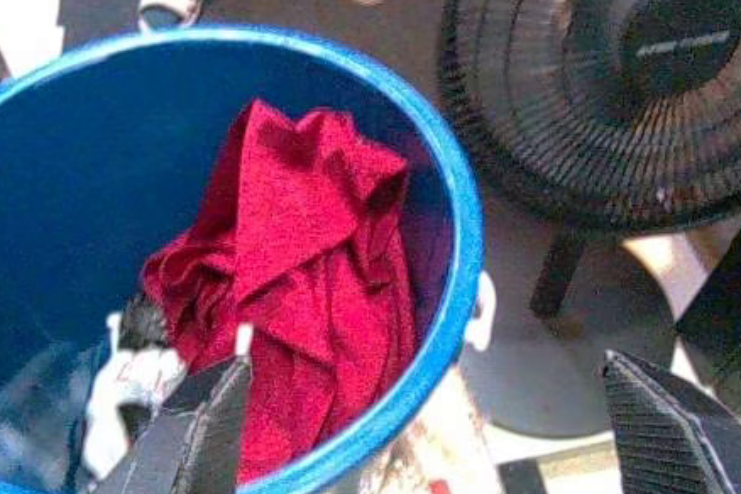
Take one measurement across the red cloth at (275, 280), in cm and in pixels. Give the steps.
True span ≈ 15.8 cm
Endpoints: (171, 332), (397, 220)
Span in the image = sqrt((397 - 171)^2 + (332 - 220)^2) = 252 px
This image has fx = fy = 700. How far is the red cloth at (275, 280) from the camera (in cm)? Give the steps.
Depth = focal length * true span / span in the image = 700 * 15.8 / 252 = 43.9 cm
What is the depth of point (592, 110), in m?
0.52
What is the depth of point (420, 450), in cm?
59.8
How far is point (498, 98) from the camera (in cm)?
51.7
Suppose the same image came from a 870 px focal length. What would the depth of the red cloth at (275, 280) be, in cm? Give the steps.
Depth = focal length * true span / span in the image = 870 * 15.8 / 252 = 54.5 cm
